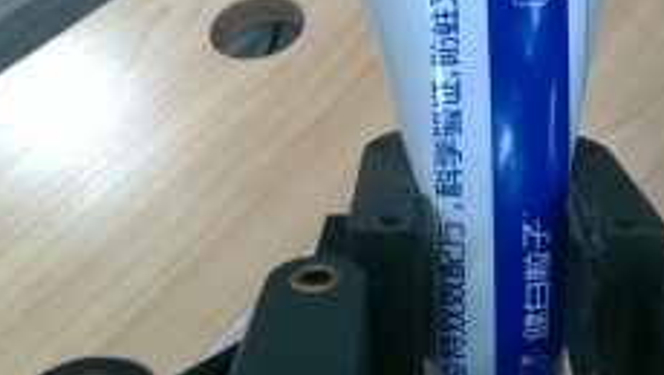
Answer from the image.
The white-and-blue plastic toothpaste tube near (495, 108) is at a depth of 3.3 in.
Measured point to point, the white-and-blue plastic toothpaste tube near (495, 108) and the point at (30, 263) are 9.4 in apart.
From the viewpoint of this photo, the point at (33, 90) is 13.1 in away.
